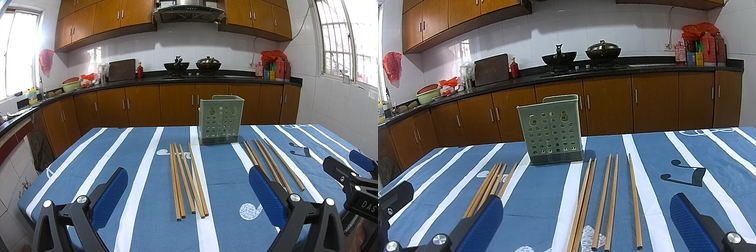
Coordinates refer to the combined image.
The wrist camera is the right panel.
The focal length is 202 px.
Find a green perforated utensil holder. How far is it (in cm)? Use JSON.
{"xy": [552, 130], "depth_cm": 43.3}
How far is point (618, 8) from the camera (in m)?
1.753
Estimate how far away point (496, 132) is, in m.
1.622
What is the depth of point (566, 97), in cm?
46.0
